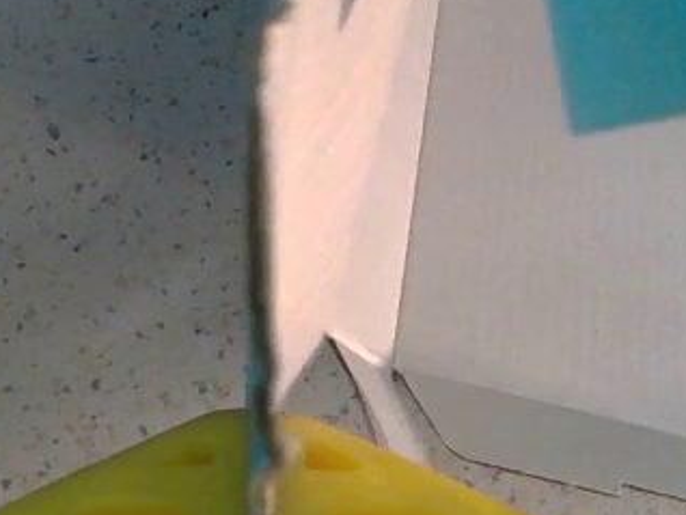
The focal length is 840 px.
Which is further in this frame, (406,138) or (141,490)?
(406,138)

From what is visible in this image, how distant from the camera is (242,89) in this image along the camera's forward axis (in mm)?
258

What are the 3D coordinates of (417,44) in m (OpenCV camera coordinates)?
(0.023, -0.067, 0.262)

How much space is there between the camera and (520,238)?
0.837 ft

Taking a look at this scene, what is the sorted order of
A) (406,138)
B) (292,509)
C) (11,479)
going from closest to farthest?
1. (292,509)
2. (11,479)
3. (406,138)

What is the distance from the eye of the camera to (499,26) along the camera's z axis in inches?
10.63

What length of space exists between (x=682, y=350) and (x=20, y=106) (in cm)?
20.9

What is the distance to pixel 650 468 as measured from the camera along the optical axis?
24.6 cm

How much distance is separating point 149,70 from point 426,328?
0.379 feet

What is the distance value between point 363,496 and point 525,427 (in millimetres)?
178

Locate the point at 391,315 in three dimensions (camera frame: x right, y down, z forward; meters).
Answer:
(0.013, 0.016, 0.246)

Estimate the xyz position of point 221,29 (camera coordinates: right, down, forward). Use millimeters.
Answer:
(-39, -73, 262)

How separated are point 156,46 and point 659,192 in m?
0.16

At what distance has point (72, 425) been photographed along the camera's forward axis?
0.23m

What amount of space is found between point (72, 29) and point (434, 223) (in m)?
0.13

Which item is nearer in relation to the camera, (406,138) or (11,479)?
(11,479)

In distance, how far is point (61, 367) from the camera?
0.23m

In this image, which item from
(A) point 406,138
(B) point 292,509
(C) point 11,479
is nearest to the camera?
(B) point 292,509

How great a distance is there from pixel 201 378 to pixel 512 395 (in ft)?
0.28

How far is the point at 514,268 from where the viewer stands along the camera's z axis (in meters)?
0.25

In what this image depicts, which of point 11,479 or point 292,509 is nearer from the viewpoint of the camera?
point 292,509

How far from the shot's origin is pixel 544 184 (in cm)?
26.0

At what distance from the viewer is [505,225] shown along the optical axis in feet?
0.84
